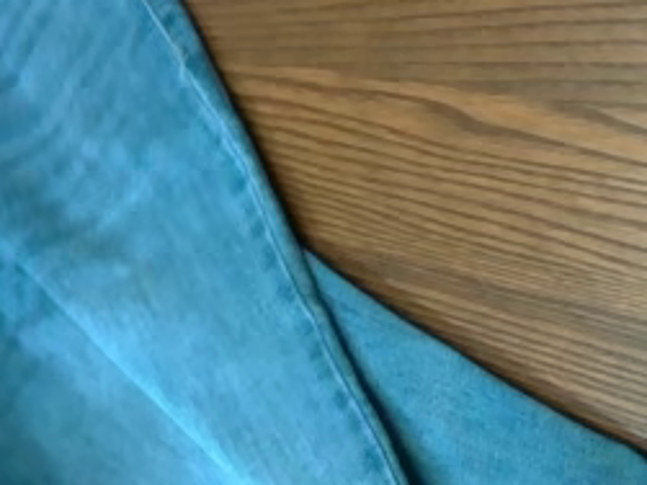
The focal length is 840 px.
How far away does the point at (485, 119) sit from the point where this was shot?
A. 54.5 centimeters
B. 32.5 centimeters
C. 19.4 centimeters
B.
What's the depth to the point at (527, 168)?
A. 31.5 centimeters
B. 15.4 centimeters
A.
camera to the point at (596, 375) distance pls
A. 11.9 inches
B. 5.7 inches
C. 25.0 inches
A.
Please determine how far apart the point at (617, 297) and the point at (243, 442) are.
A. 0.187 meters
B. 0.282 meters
A.
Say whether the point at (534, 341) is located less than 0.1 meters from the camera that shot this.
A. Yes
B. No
B.
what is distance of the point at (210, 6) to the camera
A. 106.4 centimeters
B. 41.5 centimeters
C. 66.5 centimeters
B.
